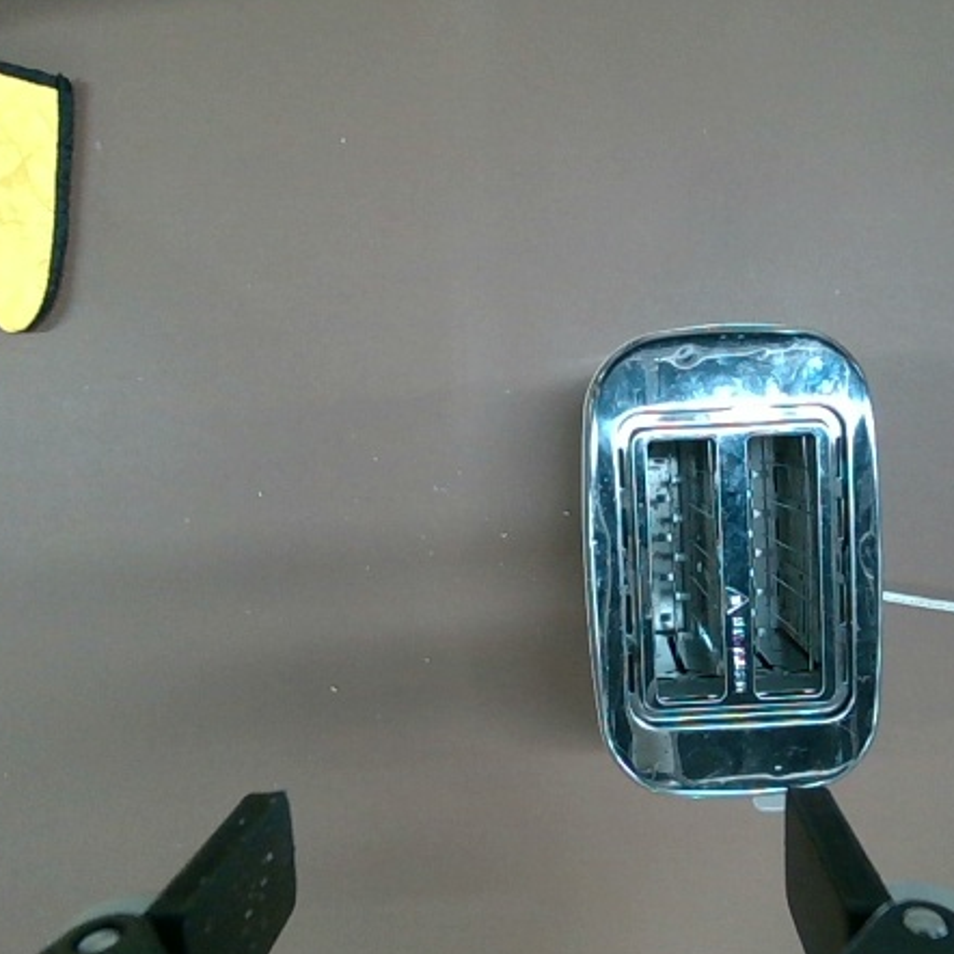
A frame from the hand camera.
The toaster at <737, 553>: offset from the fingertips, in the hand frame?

Right by 8.8 centimeters, up by 0.0 centimeters, forward by 27.4 centimeters

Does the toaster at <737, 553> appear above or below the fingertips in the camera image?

Above

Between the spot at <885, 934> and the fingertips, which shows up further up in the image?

The fingertips

